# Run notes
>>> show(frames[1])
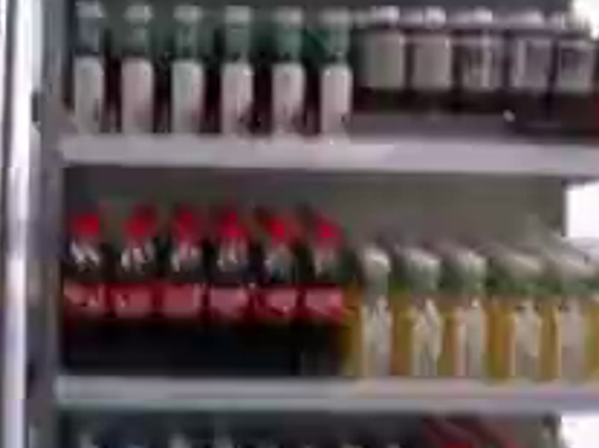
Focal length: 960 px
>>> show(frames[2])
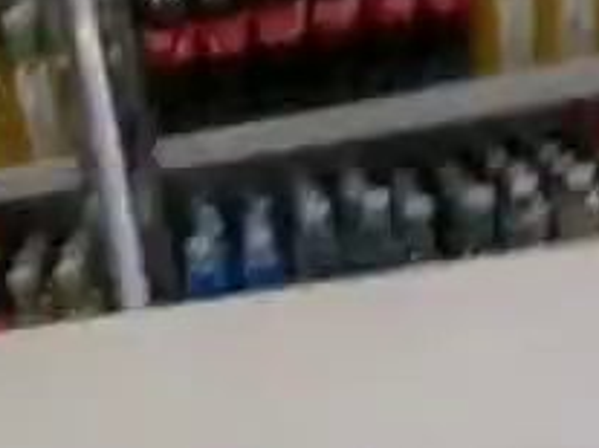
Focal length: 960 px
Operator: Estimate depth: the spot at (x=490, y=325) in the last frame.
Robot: ~0.52 metres
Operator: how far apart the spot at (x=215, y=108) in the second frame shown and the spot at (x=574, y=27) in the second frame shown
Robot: ~0.47 metres
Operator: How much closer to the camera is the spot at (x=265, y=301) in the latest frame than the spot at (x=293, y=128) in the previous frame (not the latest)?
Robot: 0.89 metres
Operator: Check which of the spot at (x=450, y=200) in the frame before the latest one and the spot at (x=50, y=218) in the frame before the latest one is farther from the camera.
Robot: The spot at (x=450, y=200) in the frame before the latest one
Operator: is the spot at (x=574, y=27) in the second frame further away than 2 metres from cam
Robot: No
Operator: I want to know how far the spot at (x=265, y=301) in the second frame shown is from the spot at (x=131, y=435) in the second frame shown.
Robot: ~0.15 metres
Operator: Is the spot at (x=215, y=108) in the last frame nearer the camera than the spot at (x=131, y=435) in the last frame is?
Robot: No
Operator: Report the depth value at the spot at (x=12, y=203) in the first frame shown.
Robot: ~1.26 metres
